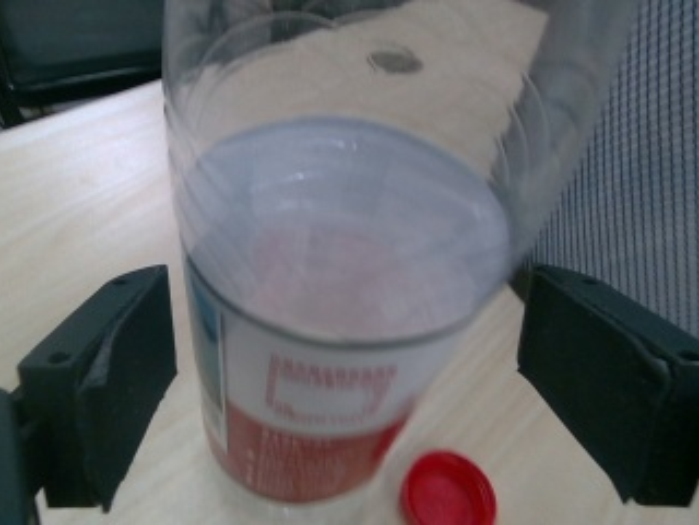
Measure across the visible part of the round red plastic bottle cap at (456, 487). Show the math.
Actual size ≈ 3.3 cm
Edges: (403, 487), (490, 487)
Size in pixels = 490 - 403 = 87 px
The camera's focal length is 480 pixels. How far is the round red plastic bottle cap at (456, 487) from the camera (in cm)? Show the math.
Depth = focal length · actual size / size in pixels = 480 · 3.3 / 87 = 18.2 cm
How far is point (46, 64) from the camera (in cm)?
83.2
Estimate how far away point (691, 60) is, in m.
0.150
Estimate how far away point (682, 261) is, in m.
0.181
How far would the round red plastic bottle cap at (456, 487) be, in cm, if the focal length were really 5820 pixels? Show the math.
Depth = focal length · actual size / size in pixels = 5820 · 3.3 / 87 = 220.8 cm
